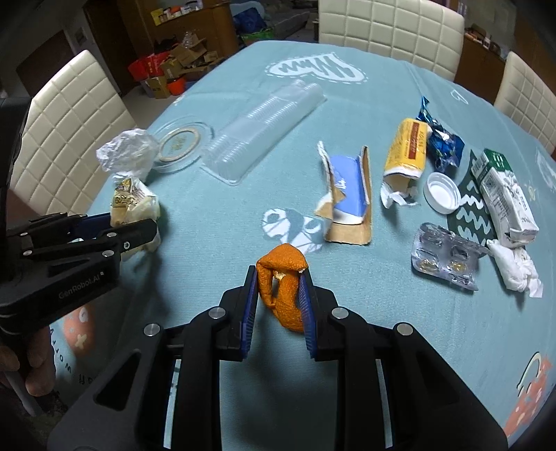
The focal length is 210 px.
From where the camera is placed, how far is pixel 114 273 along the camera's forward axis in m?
0.084

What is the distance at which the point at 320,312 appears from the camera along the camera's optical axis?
7.7 cm

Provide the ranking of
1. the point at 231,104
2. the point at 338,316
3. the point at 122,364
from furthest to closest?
the point at 231,104 > the point at 338,316 > the point at 122,364

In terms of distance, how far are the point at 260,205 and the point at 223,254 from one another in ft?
0.161

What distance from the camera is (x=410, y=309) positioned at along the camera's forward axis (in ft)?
0.401

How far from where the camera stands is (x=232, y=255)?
15.5 cm

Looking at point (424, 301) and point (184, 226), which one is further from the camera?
point (184, 226)

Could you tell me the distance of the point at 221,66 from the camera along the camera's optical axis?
332 mm

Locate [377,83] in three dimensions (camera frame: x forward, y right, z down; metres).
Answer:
(0.257, 0.158, -0.218)

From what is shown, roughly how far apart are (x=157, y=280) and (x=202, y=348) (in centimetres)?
12.0

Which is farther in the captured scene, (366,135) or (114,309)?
(366,135)

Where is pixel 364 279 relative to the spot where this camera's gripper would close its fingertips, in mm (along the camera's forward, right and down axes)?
(8, 60, 3)

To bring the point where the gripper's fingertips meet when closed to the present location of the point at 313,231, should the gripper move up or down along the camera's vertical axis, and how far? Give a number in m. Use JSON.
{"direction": "up", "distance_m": 0.030}

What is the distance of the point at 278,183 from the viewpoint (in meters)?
0.181

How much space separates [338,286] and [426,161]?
6.43 inches

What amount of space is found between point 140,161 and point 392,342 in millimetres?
238

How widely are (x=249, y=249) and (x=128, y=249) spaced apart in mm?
89

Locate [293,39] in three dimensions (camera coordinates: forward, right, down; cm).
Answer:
(242.6, 25.0, -285.7)

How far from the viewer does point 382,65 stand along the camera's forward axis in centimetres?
29.8

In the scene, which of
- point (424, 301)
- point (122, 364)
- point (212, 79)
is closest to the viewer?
point (122, 364)

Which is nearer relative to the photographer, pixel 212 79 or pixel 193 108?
pixel 193 108

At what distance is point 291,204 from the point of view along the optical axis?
0.559 ft

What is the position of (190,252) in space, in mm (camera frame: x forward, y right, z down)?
(159, -69, 24)

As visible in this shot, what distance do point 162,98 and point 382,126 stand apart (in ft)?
8.391

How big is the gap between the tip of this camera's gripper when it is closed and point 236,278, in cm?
3.5

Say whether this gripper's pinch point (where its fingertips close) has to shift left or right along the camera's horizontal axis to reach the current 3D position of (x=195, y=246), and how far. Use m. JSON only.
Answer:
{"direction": "left", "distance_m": 0.066}

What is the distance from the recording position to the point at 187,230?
168 millimetres
